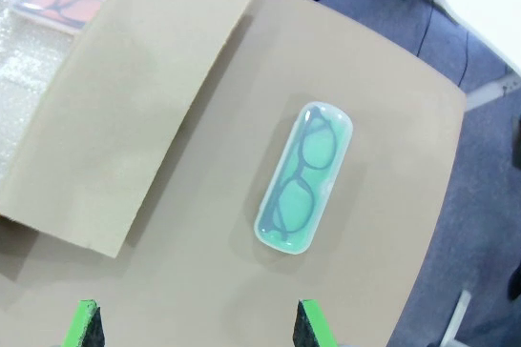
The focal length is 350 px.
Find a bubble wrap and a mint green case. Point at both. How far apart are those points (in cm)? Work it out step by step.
Bubble wrap: at (5, 62), depth ≈ 34.4 cm
Mint green case: at (295, 200), depth ≈ 34.0 cm
Gap across the image ≈ 39.5 cm
Depth gap = 34.4 − 34.0 = 0.4 cm
Straight-line distance = √(gap across the image² + depth gap²) = √(39.5² + 0.4²) = 39.5 cm
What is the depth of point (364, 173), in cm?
36.6
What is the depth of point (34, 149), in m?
0.264
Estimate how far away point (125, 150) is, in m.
0.304
